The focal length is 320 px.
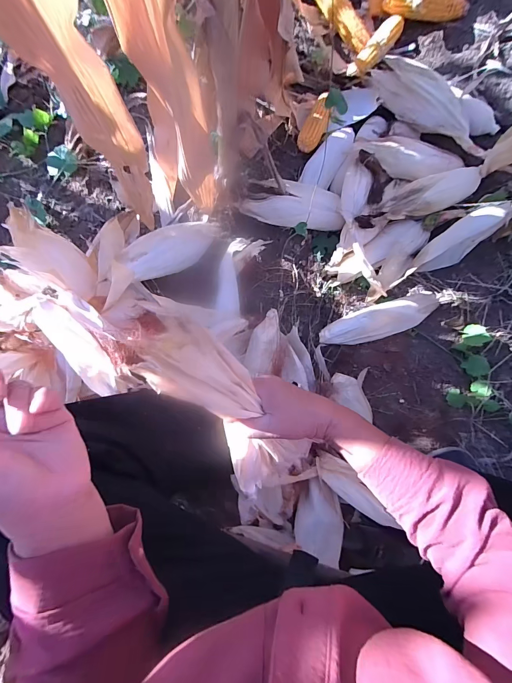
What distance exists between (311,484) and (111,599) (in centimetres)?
44.3

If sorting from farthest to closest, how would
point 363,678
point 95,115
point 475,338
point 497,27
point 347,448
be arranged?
1. point 497,27
2. point 475,338
3. point 95,115
4. point 347,448
5. point 363,678

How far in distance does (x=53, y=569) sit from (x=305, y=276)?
640mm

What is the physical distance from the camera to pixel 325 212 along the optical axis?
0.698m

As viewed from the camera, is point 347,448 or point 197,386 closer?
point 197,386

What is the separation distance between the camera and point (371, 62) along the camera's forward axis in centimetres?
73.5

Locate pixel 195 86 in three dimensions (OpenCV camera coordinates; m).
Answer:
(-0.077, -0.326, 0.411)

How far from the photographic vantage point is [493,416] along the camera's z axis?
622mm

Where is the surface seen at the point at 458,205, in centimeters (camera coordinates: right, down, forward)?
(41.3, -27.6, 65.3)

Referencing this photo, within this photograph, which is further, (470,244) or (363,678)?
(470,244)

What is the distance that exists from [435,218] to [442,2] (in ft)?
1.602

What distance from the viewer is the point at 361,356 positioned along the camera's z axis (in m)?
0.686

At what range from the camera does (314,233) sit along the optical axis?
0.730 metres

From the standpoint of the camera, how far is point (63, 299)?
21.44 inches

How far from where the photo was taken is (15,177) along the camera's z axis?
0.768 metres

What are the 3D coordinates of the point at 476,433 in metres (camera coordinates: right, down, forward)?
(0.438, 0.182, 0.637)

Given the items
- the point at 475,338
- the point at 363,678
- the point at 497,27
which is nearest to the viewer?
the point at 363,678

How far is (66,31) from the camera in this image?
12.03 inches

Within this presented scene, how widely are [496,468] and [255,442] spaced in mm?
494

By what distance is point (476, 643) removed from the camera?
0.779 feet

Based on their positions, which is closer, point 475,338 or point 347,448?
point 347,448

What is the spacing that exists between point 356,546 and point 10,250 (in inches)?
32.40

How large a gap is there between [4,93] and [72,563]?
3.287 ft
